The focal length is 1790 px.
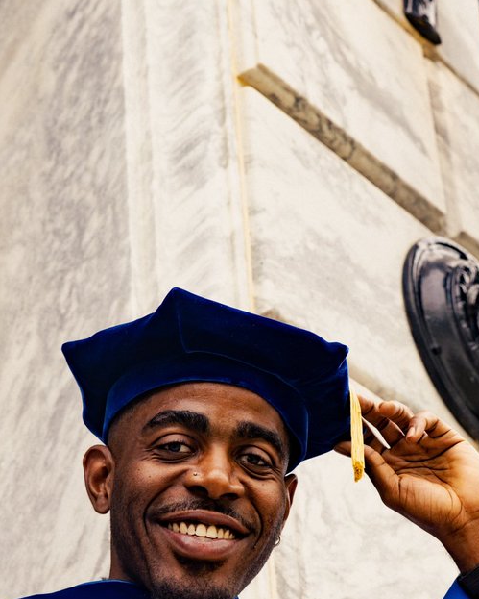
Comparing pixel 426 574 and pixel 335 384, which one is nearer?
pixel 335 384

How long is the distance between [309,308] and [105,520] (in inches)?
24.3

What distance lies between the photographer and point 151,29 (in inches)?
136

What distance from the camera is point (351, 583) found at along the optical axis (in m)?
3.05

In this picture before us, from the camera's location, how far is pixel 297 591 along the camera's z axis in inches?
114

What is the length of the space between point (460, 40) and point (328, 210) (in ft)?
3.52

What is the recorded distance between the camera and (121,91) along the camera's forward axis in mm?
3372

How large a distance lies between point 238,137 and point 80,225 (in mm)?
340

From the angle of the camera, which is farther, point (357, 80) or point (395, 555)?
point (357, 80)

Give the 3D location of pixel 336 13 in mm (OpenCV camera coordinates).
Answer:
(207, -610, 3861)

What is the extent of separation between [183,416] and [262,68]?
1181mm

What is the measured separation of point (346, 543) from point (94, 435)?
505 millimetres

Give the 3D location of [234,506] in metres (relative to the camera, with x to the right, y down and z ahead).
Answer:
(-0.01, 0.28, 2.42)

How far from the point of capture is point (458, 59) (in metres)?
4.33

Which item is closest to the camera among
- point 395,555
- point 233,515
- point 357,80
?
point 233,515

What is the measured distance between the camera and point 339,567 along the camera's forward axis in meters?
3.03

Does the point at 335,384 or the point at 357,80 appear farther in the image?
the point at 357,80

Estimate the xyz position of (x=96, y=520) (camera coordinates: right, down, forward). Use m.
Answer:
(-0.23, 0.36, 2.90)

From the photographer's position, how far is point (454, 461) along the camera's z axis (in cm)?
266

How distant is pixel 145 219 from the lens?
3.20 meters

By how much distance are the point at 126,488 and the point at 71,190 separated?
1.05 meters

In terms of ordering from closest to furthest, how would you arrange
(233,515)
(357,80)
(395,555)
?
(233,515)
(395,555)
(357,80)

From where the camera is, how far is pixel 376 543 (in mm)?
3183
